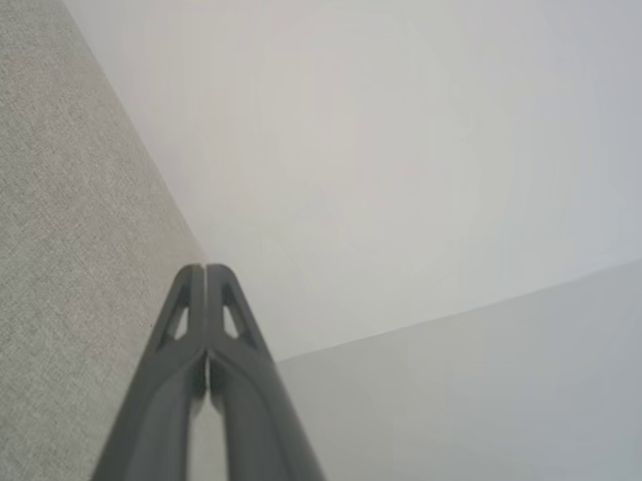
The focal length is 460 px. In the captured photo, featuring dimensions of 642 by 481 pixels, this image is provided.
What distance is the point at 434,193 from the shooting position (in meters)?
0.69

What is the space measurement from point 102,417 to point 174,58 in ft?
1.52

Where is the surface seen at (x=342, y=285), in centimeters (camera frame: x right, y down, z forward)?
(3.1, 7.0, 76.7)

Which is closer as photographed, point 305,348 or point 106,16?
point 106,16

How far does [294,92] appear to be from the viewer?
23.31 inches

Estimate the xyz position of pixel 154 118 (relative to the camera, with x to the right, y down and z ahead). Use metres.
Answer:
(-0.224, -0.166, 0.592)

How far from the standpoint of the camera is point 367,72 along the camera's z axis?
587mm

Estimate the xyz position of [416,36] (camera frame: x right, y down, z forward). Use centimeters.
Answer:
(11.3, -24.4, 56.8)

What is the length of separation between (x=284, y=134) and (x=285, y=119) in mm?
21

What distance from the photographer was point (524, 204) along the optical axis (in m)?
0.70

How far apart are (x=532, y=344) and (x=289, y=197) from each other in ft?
1.51

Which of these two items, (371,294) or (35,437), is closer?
(35,437)

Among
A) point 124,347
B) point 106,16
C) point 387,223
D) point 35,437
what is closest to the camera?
point 35,437

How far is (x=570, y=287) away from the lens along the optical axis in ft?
2.56

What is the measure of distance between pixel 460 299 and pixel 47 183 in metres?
0.68

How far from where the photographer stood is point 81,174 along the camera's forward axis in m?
0.28

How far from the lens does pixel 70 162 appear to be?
0.27m

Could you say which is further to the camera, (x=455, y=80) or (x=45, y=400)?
(x=455, y=80)

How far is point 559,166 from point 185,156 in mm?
497

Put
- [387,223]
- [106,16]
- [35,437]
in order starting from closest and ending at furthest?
[35,437] → [106,16] → [387,223]

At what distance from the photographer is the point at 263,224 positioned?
27.55 inches

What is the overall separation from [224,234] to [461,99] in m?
0.37

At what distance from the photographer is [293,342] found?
2.733ft
